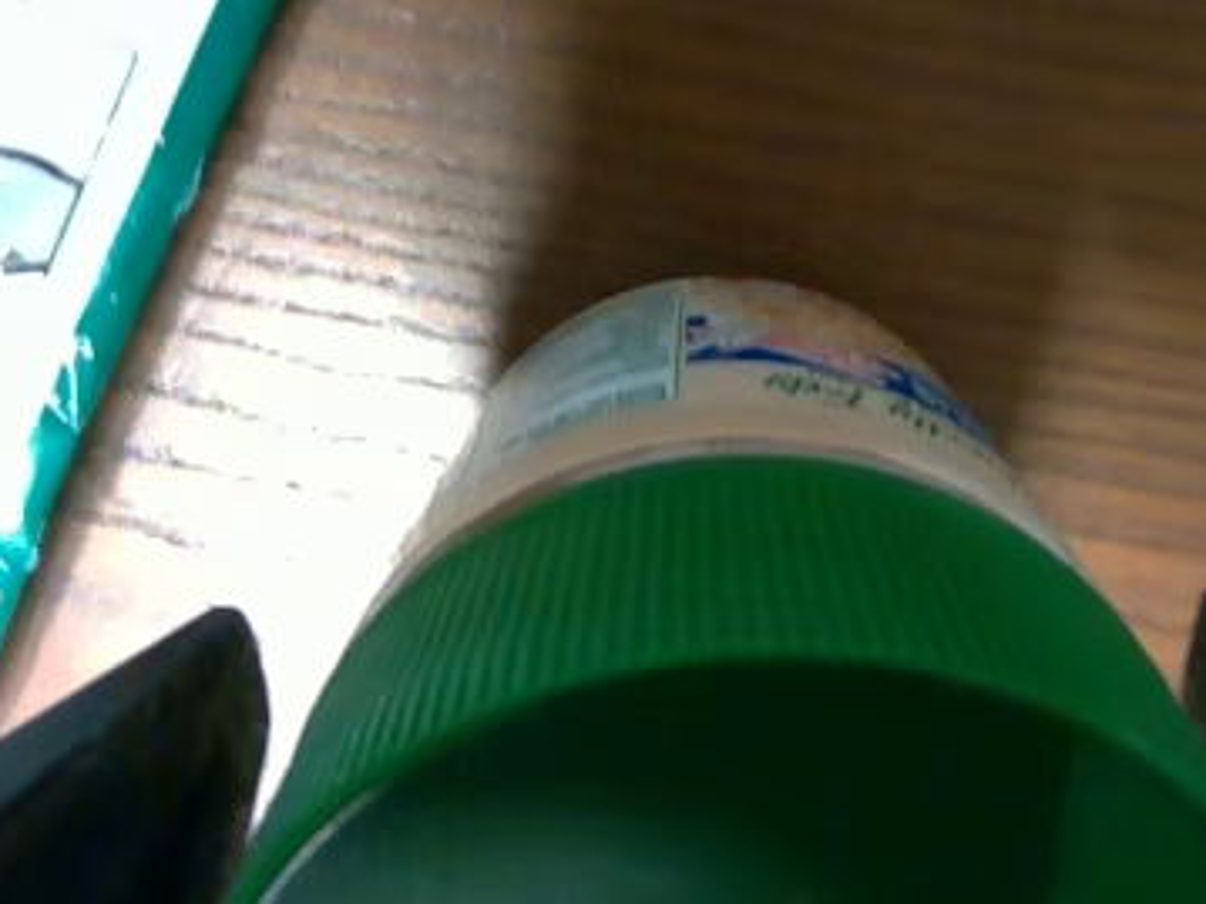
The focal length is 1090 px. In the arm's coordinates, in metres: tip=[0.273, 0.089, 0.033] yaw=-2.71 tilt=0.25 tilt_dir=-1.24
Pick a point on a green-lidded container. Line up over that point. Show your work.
Green-lidded container: pixel (720, 643)
Spot straight below the gripper: (696, 509)
Offset right in the picture ≈ 0.000 m
Offset up in the picture ≈ 0.023 m (measured parallel to the ground, though from here the point appears below the landing spot)
Picture right, in the arm's axes = (cos(yaw), sin(yaw)) = (cos(-2.71), sin(-2.71)) = (-0.908, -0.418)
Picture up, in the arm's axes = (-sin(yaw), cos(yaw)) = (0.418, -0.908)
Move = offset right · picture right + offset up · picture up = 0.000 · (-0.908, -0.418) + 0.023 · (0.418, -0.908) = (0.010, -0.021) m
New position = tip + move = (0.273, 0.089) + (0.010, -0.021) = (0.283, 0.068) m
Distance to move = √(0.010² + (-0.021)²) = 0.023 m
Lined up before moving (within 0.02 m)? 0.023 ≥ 0.02, so no
